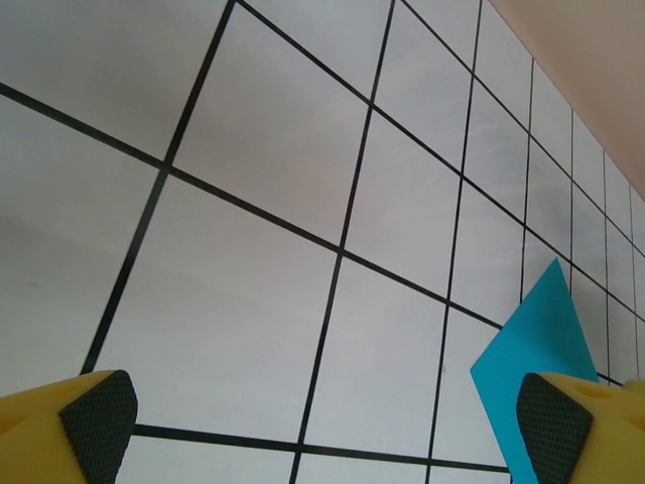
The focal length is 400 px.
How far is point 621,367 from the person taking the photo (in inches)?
18.17

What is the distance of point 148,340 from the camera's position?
0.503ft

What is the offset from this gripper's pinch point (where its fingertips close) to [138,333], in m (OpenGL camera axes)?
(-0.071, 0.000, -0.058)

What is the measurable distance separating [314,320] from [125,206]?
0.337 ft

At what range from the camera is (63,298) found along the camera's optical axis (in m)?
0.138

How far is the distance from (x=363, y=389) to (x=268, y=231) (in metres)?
0.101

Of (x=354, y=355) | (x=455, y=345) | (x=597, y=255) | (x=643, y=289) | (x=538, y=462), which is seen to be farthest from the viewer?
(x=643, y=289)

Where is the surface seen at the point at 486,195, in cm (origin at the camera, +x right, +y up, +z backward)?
(13.5, 4.0, -32.4)

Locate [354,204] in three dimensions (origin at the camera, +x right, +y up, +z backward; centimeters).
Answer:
(1.9, 2.3, -23.1)

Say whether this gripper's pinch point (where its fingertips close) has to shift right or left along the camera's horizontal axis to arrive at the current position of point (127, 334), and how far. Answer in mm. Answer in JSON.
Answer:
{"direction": "left", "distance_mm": 74}

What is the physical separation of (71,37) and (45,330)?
4.31 inches

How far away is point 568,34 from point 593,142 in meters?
0.150

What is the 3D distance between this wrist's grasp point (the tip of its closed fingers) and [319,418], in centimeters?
11.5

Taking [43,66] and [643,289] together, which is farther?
[643,289]

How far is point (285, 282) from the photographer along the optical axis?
19.5 cm

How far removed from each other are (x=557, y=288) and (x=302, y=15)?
33.6 centimetres

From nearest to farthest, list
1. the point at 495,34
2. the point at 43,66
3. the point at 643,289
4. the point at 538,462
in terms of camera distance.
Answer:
the point at 538,462
the point at 43,66
the point at 495,34
the point at 643,289

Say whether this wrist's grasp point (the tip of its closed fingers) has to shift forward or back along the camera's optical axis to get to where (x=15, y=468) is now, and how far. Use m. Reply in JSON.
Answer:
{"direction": "back", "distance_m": 0.033}

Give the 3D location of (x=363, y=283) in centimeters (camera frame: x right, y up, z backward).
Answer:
(2.4, -2.2, -22.7)

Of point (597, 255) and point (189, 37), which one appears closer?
point (189, 37)

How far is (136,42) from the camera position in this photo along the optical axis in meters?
0.166

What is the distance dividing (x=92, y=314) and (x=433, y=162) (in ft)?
0.759

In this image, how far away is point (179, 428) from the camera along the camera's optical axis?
156 millimetres

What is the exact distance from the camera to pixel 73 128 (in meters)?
0.147

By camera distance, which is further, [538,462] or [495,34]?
[495,34]

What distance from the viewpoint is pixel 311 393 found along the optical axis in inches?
7.71

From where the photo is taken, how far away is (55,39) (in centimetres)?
14.8
